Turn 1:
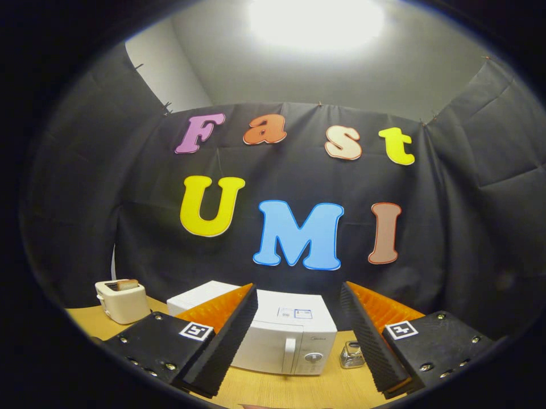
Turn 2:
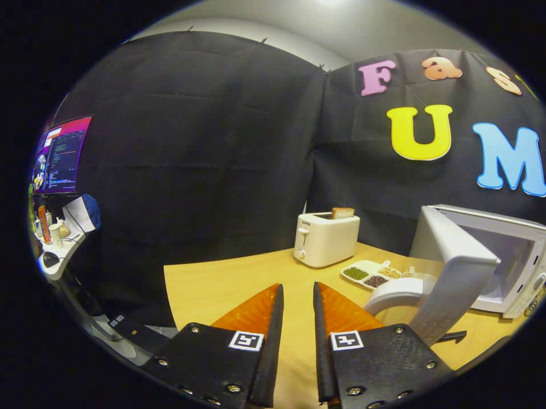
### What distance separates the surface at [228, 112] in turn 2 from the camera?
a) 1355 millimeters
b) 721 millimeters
b) 721 millimeters

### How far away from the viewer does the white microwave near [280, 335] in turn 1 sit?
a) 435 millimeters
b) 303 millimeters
b) 303 millimeters

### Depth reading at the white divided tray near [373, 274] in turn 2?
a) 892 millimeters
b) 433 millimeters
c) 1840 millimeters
b) 433 millimeters

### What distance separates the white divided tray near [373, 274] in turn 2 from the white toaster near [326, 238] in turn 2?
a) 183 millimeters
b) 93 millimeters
a) 183 millimeters

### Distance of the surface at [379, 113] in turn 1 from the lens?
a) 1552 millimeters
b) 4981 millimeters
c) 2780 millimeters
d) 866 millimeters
d) 866 millimeters

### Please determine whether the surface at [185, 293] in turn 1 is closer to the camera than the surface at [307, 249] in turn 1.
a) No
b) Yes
b) Yes

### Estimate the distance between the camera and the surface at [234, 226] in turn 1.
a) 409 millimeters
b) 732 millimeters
b) 732 millimeters

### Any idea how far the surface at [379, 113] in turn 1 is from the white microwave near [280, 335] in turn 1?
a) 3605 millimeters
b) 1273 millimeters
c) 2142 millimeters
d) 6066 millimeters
b) 1273 millimeters

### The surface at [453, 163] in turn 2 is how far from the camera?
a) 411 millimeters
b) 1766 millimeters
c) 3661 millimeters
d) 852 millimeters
a) 411 millimeters

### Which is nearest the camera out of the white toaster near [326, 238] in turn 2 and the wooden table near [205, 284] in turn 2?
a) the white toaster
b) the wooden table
b) the wooden table

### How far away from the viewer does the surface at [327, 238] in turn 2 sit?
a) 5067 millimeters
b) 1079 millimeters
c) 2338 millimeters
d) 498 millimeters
d) 498 millimeters

